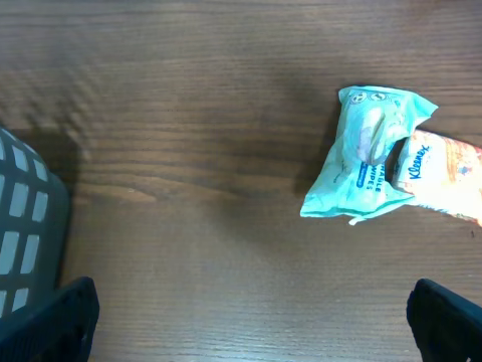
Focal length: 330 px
Compute the distance along the gripper's forward axis from the finger tips to the teal packet at (351, 191). Roughly is fine.
around 0.13 m
The teal packet at (351, 191), relative to the gripper: left side or right side?
right
